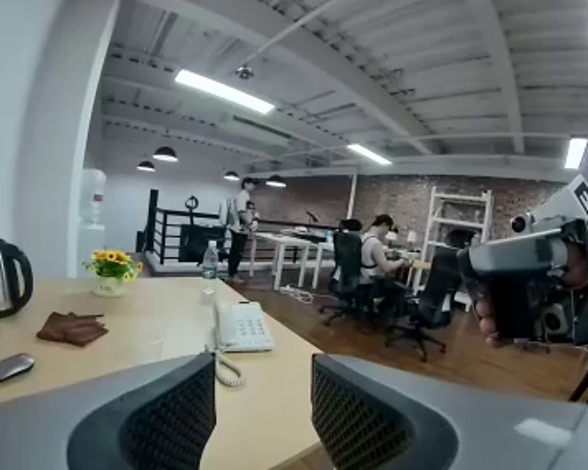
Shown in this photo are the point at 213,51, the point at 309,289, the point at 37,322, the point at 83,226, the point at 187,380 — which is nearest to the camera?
the point at 187,380

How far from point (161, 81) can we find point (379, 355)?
4.25 metres

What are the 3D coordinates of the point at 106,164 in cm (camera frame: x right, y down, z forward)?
(-407.6, -161.3, 448.0)

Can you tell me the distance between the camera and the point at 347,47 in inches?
90.32

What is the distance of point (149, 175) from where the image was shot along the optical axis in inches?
188.26

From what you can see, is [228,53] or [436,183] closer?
[228,53]

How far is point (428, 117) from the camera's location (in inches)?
138.58

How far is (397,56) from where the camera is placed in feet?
7.54

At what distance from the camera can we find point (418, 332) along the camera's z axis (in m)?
2.46

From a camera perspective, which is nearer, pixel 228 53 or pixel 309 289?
pixel 228 53

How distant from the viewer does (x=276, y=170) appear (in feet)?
18.07

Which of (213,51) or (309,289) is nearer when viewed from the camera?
(213,51)

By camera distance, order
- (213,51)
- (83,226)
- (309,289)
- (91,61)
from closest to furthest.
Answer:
1. (91,61)
2. (83,226)
3. (213,51)
4. (309,289)

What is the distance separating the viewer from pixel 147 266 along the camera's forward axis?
3614mm

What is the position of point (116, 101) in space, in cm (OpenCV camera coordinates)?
(-337.1, -266.6, 379.5)

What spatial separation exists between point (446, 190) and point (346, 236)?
3.03m

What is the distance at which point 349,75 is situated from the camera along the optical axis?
252.4cm

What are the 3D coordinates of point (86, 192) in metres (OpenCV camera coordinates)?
(-1.606, -0.351, 1.548)

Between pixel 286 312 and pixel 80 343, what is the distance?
8.470 feet

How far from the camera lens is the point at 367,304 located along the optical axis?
2907 millimetres

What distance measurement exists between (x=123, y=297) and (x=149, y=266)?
10.845 feet

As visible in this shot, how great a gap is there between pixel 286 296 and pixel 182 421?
3.55 meters

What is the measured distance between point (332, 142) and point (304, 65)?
9.585 ft
